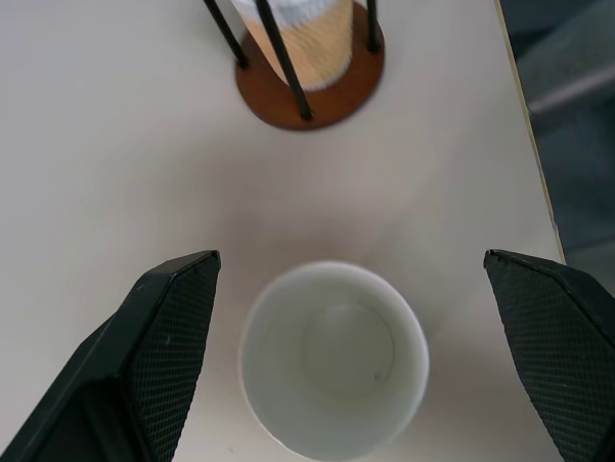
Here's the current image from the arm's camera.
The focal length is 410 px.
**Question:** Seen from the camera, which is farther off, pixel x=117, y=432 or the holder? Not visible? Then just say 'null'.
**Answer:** The holder

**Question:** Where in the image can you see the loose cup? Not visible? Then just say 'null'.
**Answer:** x=332, y=360

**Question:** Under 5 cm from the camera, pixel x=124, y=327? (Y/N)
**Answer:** N

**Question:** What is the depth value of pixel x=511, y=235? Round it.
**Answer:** 23 cm

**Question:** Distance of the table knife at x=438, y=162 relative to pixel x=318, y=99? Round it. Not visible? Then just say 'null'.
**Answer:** null

